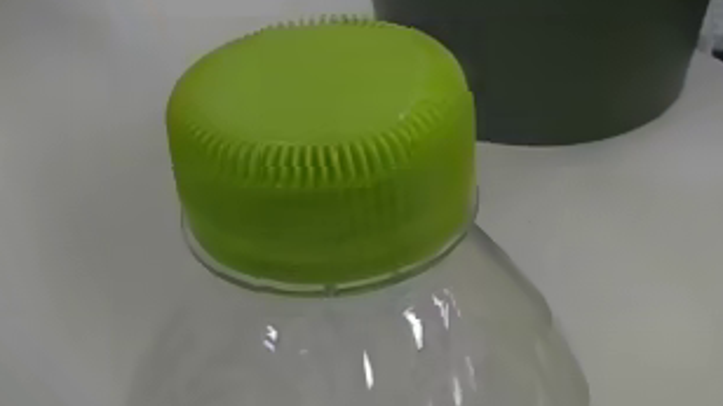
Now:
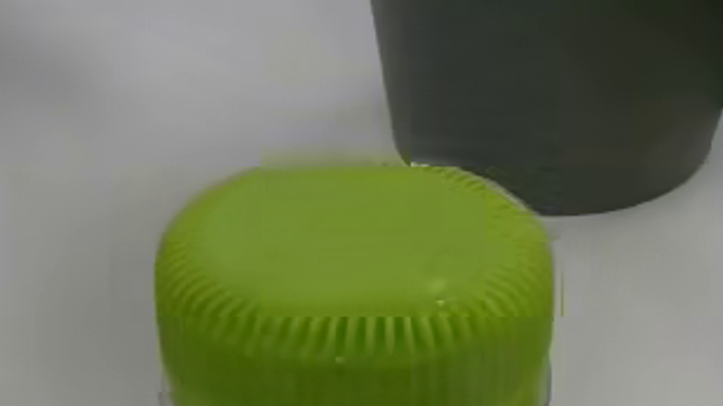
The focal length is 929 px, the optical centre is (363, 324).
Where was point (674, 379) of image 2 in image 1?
[639, 290]
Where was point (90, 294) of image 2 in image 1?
[97, 214]
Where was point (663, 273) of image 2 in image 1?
[633, 197]
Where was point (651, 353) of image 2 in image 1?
[618, 267]
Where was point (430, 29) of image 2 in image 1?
out of view
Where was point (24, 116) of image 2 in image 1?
[31, 52]
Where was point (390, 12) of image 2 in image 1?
out of view
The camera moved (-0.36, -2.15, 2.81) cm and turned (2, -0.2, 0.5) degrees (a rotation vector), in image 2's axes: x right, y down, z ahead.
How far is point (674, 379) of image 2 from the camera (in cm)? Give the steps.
Match in image 1: (639, 290)
Lens distortion: small
Without the rotation = (639, 290) rotated by (-2, 0.2, -0.5) degrees = (642, 320)
Disparity in y = 320 - 379 = -59 px
Pixels from centre = 320 - 324 = -4 px
Depth = (focal length × move down - pixels from centre × move ahead) / disparity = (929 × (-2.15) - (-4) × 2.81) / (-59) = (-1997.35 - (-11.24)) / (-59) = -1986.11 / (-59) = 33.7 cm
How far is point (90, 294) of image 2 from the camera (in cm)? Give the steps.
Match in image 1: (97, 214)
Lens distortion: small
Without the rotation = (97, 214) rotated by (-2, 0.2, -0.5) degrees = (101, 249)
Disparity in y = 249 - 294 = -45 px
Pixels from centre = 249 - 324 = -75 px
Depth = (focal length × move down - pixels from centre × move ahead) / disparity = (929 × (-2.15) - (-75) × 2.81) / (-45) = (-1997.35 - (-210.75)) / (-45) = -1786.6 / (-45) = 39.7 cm
